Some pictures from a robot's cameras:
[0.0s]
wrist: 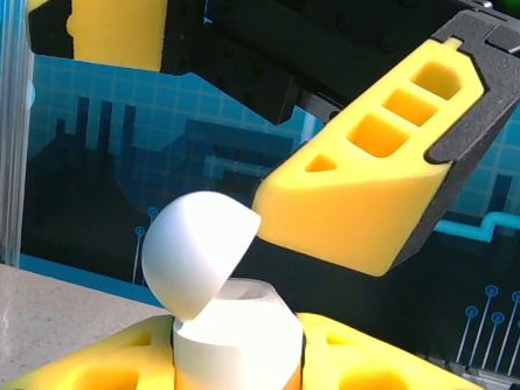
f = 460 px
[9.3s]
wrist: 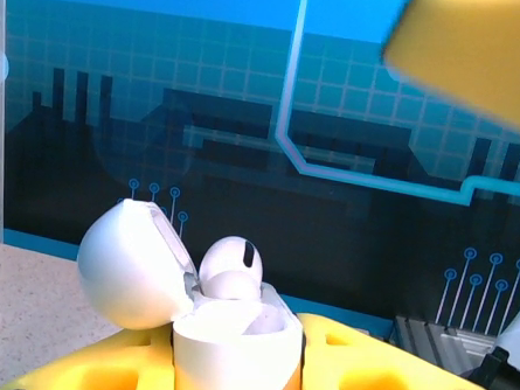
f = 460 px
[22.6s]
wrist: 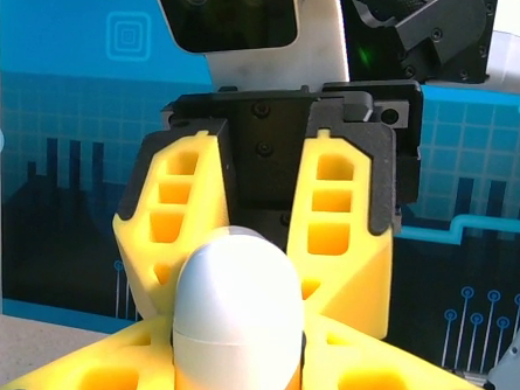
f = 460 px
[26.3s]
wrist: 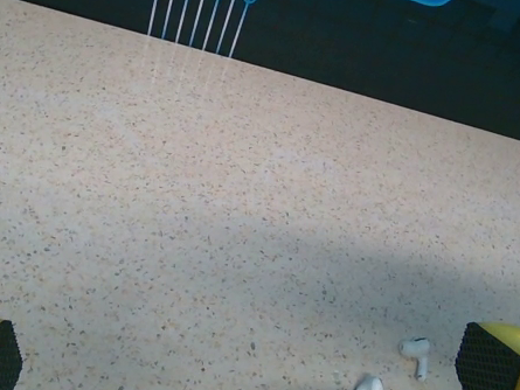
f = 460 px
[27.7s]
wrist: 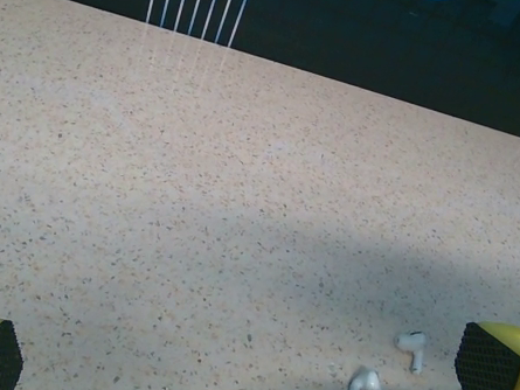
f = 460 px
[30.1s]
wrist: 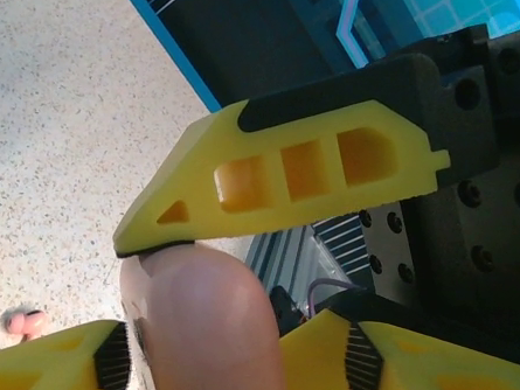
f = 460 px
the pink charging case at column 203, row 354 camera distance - 6.6 centimeters.
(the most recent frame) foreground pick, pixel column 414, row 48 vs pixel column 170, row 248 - Pixel column 170, row 248.
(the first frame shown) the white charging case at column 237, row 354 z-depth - 6.5 centimeters.
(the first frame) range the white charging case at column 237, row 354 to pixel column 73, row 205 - 78.9 centimeters.
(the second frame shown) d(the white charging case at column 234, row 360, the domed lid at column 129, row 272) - 2.0 centimeters.
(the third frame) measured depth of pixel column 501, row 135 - 65.1 centimeters.
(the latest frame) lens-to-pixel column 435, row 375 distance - 7.0 centimeters.
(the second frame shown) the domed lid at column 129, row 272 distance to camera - 6.5 centimeters.
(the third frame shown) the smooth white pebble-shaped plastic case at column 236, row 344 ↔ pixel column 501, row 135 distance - 68.6 centimeters.
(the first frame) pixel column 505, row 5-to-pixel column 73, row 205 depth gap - 56.4 centimeters.
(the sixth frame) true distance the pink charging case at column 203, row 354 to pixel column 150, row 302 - 1.2 centimeters.
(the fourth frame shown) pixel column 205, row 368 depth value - 30.3 centimeters.
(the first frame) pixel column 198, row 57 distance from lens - 19.8 centimeters.
